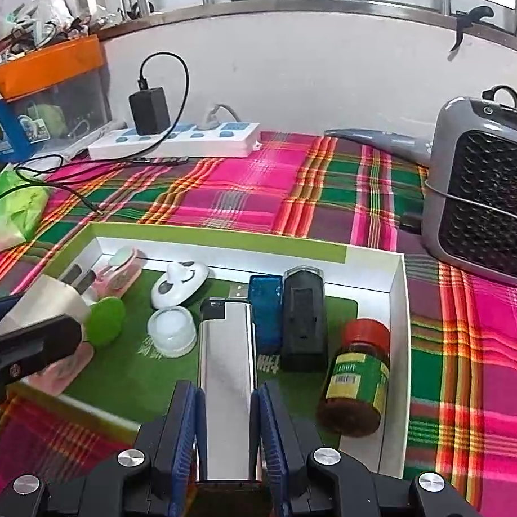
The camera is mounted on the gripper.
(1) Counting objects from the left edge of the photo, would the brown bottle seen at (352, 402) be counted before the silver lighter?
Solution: no
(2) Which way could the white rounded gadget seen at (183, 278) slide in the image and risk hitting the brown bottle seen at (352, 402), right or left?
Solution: right
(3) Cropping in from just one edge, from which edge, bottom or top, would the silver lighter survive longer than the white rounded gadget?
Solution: top
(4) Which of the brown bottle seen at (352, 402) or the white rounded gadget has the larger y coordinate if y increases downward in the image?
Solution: the brown bottle
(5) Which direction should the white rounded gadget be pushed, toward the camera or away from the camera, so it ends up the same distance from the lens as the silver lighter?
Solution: toward the camera
